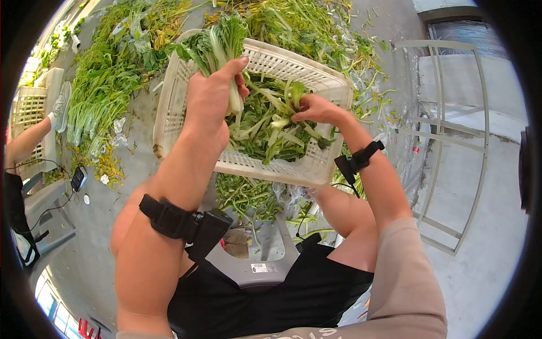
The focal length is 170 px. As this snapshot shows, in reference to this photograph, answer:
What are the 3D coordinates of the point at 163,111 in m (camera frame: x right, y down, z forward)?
(-0.262, -0.146, 0.354)

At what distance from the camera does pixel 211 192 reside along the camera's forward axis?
73.5cm

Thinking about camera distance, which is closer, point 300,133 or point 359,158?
point 359,158

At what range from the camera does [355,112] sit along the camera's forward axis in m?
0.82

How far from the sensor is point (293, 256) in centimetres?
57.5

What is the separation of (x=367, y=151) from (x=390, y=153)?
0.96 meters

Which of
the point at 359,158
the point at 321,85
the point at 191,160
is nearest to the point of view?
the point at 191,160

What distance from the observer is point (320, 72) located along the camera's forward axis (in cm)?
43.8

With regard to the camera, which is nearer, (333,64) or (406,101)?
(333,64)

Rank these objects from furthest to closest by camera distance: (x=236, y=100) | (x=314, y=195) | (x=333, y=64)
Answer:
1. (x=333, y=64)
2. (x=314, y=195)
3. (x=236, y=100)

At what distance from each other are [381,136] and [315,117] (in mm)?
805

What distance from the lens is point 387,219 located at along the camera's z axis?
265mm

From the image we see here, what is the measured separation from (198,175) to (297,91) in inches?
13.18

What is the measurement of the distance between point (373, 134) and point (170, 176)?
1.08m

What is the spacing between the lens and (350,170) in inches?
14.02

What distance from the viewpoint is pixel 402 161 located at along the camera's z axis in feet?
3.56

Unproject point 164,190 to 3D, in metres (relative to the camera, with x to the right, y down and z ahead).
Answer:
(-0.107, 0.021, 0.153)

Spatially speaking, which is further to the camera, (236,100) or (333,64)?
(333,64)

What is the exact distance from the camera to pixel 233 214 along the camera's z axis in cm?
80.3

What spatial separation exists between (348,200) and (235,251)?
0.62 m

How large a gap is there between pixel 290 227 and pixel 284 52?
0.83 meters

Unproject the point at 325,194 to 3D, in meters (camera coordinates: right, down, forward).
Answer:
(0.198, 0.084, 0.580)

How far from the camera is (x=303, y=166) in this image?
0.68m
